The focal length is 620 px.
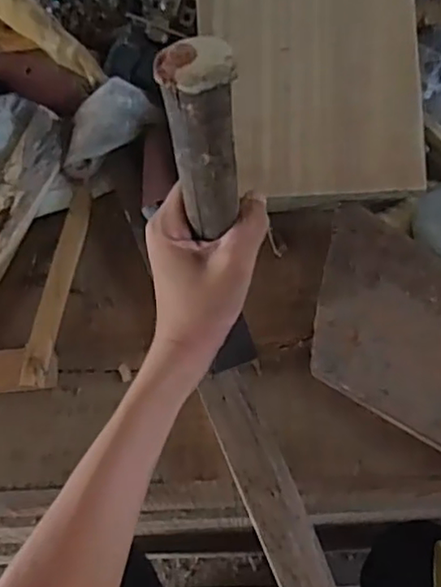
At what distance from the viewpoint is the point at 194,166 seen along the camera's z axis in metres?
0.307

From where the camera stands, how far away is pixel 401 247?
0.504 m

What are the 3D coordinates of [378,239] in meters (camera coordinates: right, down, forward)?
(0.129, -0.043, 0.508)

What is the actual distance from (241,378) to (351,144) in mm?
219

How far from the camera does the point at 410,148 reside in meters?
0.535

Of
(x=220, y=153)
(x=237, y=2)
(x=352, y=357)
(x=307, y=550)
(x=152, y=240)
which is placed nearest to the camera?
(x=220, y=153)

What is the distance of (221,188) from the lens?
0.317 metres

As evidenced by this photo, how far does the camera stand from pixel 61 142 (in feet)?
1.927

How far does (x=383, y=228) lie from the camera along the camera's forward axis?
20.17 inches

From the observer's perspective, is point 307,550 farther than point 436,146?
No

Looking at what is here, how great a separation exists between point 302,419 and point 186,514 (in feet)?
0.538

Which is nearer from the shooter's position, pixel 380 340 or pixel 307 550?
pixel 307 550

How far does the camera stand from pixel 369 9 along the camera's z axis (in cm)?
56.5

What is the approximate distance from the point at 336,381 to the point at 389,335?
0.055m

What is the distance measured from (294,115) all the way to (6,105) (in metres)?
0.263

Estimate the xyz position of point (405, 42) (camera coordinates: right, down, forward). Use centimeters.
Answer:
(16.1, -21.6, 55.4)

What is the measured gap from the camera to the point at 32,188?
56.6 centimetres

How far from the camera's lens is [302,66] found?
55.1 centimetres

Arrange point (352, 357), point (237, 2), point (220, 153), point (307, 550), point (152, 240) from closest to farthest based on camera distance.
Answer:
1. point (220, 153)
2. point (152, 240)
3. point (307, 550)
4. point (352, 357)
5. point (237, 2)

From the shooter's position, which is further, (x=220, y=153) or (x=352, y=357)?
(x=352, y=357)

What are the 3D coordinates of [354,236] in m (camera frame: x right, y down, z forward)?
(0.110, -0.046, 0.513)

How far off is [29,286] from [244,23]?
292 mm

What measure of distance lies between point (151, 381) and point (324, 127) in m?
0.300
